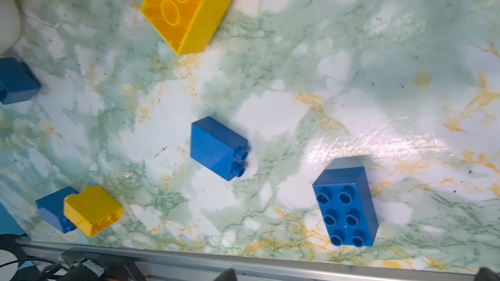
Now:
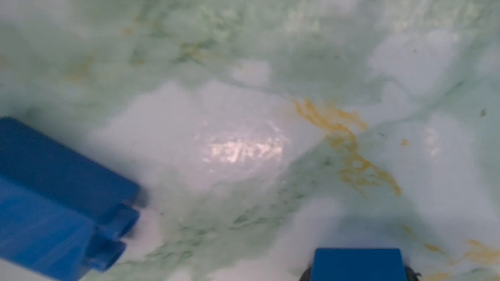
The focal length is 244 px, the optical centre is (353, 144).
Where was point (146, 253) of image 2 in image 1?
[253, 174]
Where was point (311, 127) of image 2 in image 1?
[303, 104]
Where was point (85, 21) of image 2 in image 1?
[227, 77]
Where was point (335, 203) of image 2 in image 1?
[321, 141]
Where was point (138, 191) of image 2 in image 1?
[247, 142]
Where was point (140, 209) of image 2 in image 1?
[248, 151]
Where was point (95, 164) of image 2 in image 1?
[233, 131]
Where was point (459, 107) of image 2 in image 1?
[361, 83]
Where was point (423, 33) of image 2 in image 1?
[334, 54]
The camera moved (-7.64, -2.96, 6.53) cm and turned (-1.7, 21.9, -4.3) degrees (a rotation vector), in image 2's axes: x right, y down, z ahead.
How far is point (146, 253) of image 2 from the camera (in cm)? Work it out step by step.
Same point in image 1: (253, 174)
Lens distortion: small, but non-square pixels can throw off triangulation
Depth ≈ 9.1 cm
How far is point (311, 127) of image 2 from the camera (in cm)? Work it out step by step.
Same point in image 1: (303, 104)
Lens distortion: small
Without the rotation = (303, 104) rotated by (1.7, -21.9, 4.3) degrees = (195, 81)
Disparity in x = 195 - 311 = -116 px
Pixels from centre = 195 - 353 = -158 px
Depth = (focal length × move right - pixels from centre × move ahead) / disparity = (244 × (-7.64) - (-158) × 6.53) / (-116) = (-1864.16 - (-1031.74)) / (-116) = -832.42 / (-116) = 7.2 cm
